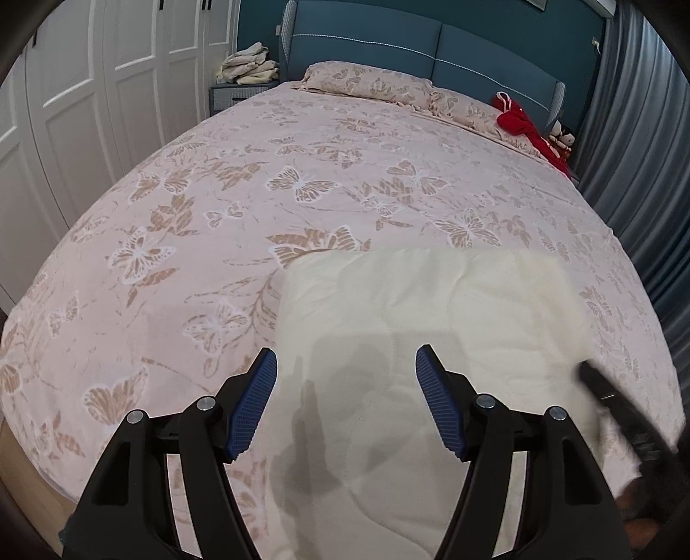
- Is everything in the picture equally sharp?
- No, the dark object at the right edge is blurred, while most of the scene is fairly clear.
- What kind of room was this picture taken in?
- A bedroom
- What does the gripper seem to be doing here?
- It seems to be handling or spreading out a cream-coloured piece of fabric.
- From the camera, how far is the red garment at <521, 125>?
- 103.3 cm
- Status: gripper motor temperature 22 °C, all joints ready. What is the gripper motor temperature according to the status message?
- The gripper motor temperature is 22 °C.
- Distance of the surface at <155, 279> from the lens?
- 28.4 cm
